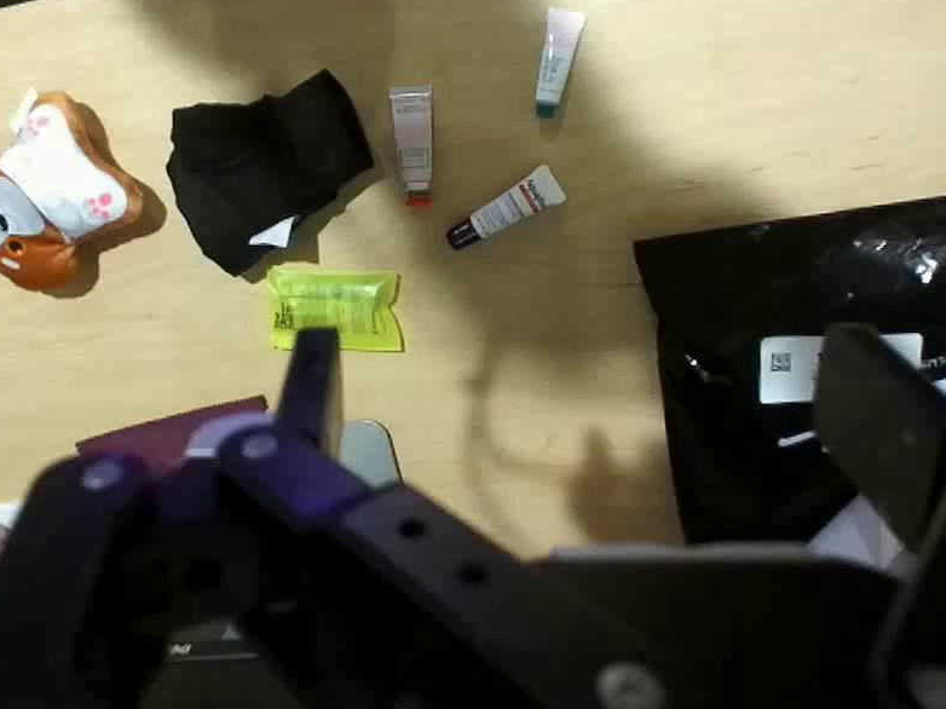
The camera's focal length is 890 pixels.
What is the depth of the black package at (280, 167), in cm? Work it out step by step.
True span ≈ 13.8 cm
Opposite edges: (176, 202), (366, 139)
Apparent span = √((366 − 176)² + (202 − 139)²) = 200 px
Depth = focal length × true span ÷ apparent span = 890 × 13.8 ÷ 200 = 61.4 cm
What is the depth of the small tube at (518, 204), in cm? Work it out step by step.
True span ≈ 8.3 cm
Opposite edges: (452, 245), (556, 182)
Apparent span = √((556 − 452)² + (245 − 182)²) = 122 px
Depth = focal length × true span ÷ apparent span = 890 × 8.3 ÷ 122 = 60.5 cm
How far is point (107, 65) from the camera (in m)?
0.632
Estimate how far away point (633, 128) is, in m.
0.585
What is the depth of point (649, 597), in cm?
9.1
